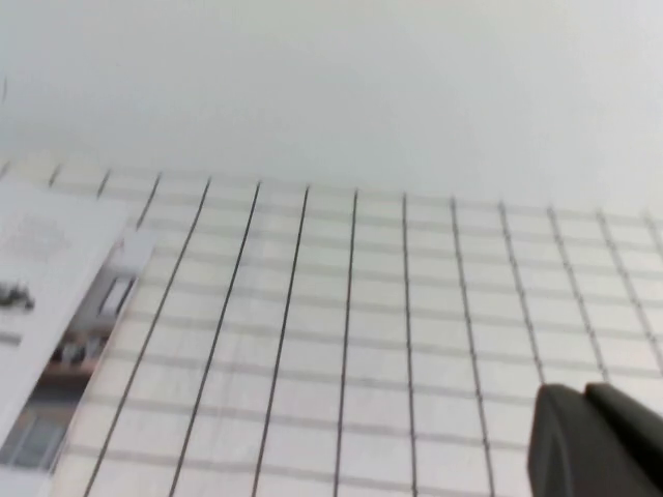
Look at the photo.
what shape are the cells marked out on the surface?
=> They're four-sided, roughly rectangular cells.
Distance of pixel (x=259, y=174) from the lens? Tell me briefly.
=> Roughly 60.3 cm.
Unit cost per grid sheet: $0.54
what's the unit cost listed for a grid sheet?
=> It's $0.54 per sheet.
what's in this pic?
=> A pale surface covered in dark grid lines, with a white panel or sheet at the left edge and a dark gripper part at the bottom right.
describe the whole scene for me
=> A white gridded surface runs back to a plain, pale background. On the left there's a white panel or sheet with a dark mark on it, next to some grey patches. A dark, blurry part of the gripper pokes in at the lower right, and the middle of the grid looks empty.
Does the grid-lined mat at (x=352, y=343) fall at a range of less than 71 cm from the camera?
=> Yep
